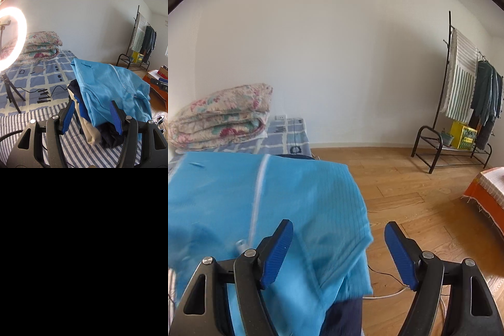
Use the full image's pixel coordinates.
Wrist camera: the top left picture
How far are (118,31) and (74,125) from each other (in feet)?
6.30

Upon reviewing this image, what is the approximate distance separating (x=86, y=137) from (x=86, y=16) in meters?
1.53

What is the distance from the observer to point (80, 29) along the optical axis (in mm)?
1136

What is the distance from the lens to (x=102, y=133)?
0.17m

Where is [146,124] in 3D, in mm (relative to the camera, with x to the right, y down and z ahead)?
(65, 44, 57)

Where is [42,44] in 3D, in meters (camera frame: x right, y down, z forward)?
(-0.420, -0.378, 0.631)

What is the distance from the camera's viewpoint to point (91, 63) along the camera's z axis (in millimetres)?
284

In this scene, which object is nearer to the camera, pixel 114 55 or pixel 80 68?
pixel 80 68

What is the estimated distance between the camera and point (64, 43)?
1.18 metres

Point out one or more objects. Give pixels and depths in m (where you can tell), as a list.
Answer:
- folded floral quilt [42, 45]: 0.655 m
- checked cover [39, 77]: 0.550 m
- striped sheet [13, 120]
- tripod [7, 84]
- light blue pinstriped garment [104, 82]: 0.232 m

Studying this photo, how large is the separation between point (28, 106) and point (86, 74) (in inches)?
14.05

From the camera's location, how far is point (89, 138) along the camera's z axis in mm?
217

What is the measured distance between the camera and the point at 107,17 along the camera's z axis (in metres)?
1.10

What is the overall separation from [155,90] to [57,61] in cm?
166.4

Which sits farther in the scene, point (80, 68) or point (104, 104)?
point (80, 68)

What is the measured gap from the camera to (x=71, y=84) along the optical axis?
270 millimetres

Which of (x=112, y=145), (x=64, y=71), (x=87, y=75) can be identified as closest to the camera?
(x=112, y=145)

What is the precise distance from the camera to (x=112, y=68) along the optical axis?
1.034ft
